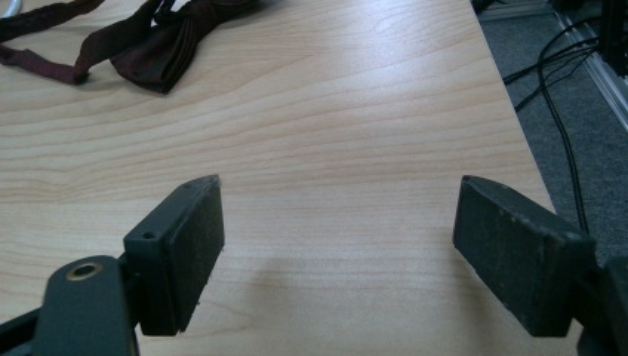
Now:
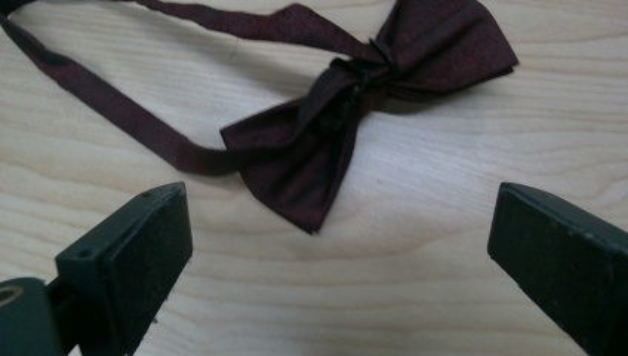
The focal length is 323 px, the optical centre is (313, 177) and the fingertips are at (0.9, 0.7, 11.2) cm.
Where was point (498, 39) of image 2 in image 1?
out of view
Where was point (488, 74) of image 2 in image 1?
out of view
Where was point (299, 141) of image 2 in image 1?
[153, 32]
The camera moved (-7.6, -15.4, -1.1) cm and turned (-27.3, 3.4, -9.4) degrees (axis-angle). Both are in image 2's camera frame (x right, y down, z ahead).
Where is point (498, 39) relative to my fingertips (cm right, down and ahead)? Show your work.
Match in image 1: out of view, so can't triangulate
Depth by eye ≈ 12.7 cm
Right of the camera = (x - centre x) · depth / focal length = (498 - 313) · 12.7 / 323 = 7.3 cm
Down from the camera = (y - centre y) · depth / focal length = (39 - 177) · 12.7 / 323 = -5.4 cm
Offset = (right, down, depth) - fingertips = (7.3, -5.4, 12.7) - (0.9, 0.7, 11.2) = (6.4, -6.1, 1.5) cm
Would closing now pinch that exact spot? no
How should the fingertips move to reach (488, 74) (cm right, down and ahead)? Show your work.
Match in image 1: out of view, so can't triangulate
Depth by eye ≈ 13.0 cm
Right of the camera = (x - centre x) · depth / focal length = (488 - 313) · 13.0 / 323 = 7.0 cm
Down from the camera = (y - centre y) · depth / focal length = (74 - 177) · 13.0 / 323 = -4.1 cm
Offset = (right, down, depth) - fingertips = (7.0, -4.1, 13.0) - (0.9, 0.7, 11.2) = (6.1, -4.8, 1.8) cm
Would closing now pinch that exact spot? no
